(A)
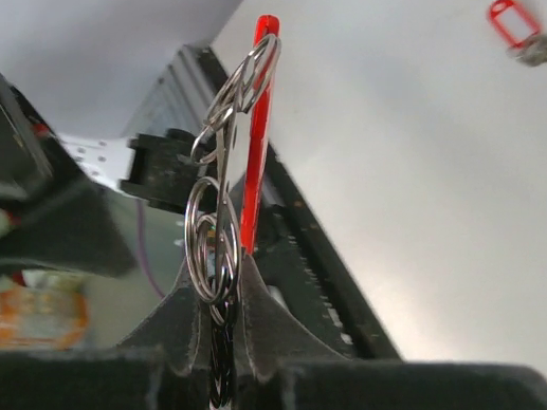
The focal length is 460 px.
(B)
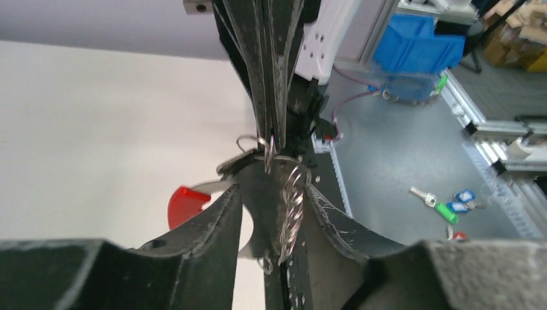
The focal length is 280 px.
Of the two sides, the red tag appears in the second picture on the left.
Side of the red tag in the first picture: right.
